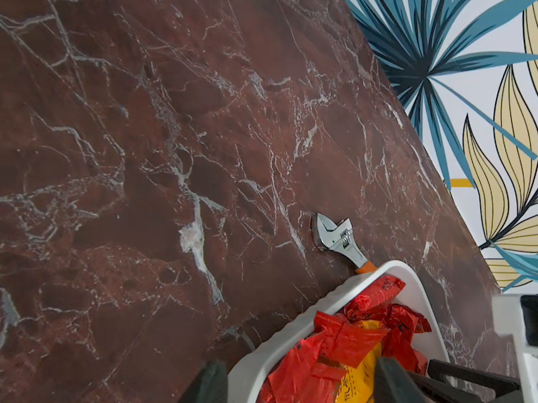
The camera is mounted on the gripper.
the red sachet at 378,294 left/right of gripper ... right
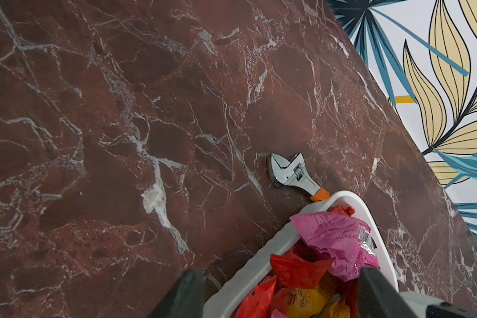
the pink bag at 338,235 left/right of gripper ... right
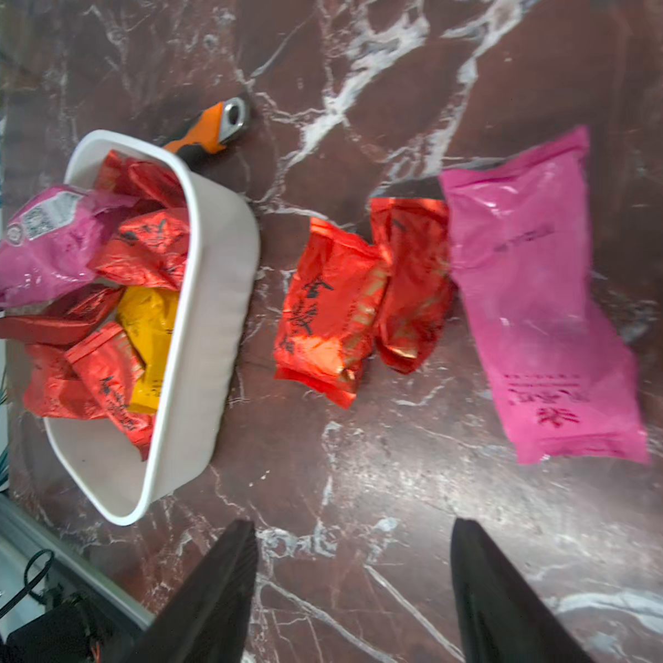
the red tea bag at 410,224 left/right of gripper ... right
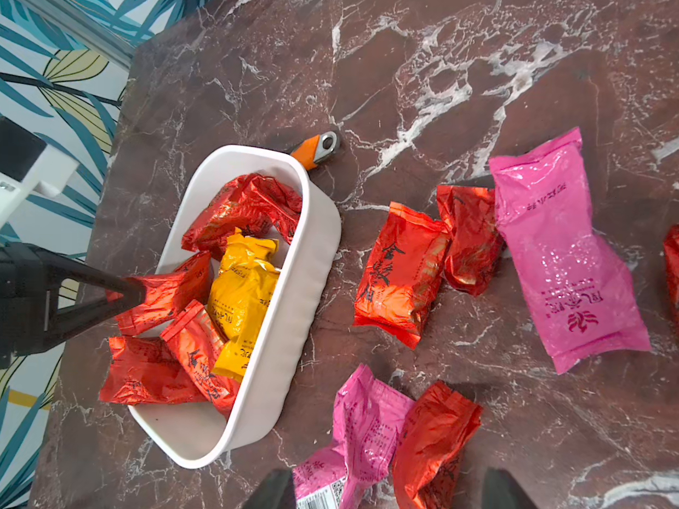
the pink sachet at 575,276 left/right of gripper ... right
